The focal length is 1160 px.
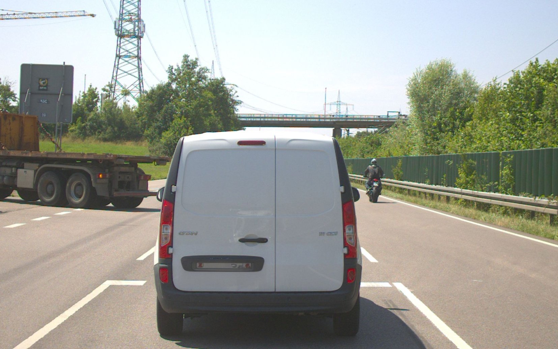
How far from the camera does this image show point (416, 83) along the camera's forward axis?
65.6 metres

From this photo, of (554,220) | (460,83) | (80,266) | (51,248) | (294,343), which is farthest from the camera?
(460,83)

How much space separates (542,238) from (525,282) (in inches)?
348

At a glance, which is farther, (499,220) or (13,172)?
(13,172)

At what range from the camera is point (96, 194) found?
35.8 m

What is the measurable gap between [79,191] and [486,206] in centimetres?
1266

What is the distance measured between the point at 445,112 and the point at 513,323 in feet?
178

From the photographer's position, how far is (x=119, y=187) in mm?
35355

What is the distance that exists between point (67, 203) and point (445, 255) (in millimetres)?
19692

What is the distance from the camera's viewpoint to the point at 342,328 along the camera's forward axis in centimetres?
974

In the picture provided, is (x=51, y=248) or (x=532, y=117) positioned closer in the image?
(x=51, y=248)

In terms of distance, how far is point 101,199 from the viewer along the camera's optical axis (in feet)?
116

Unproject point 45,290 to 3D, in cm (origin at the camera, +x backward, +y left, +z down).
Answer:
(-1344, 272, 134)

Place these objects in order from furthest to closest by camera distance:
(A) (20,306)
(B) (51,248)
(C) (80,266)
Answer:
(B) (51,248) > (C) (80,266) > (A) (20,306)

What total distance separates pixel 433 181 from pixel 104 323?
1589 inches

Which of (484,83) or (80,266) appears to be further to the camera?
(484,83)

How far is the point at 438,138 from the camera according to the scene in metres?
62.8

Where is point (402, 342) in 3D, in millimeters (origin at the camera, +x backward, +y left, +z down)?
(-9898, -1052, 1426)

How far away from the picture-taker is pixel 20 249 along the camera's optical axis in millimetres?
19308

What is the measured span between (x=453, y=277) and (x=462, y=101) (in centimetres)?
4988

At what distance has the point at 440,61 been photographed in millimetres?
67198

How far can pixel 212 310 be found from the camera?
30.5 feet

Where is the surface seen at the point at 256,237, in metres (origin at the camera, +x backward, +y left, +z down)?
(-9.31, 0.18, 0.50)
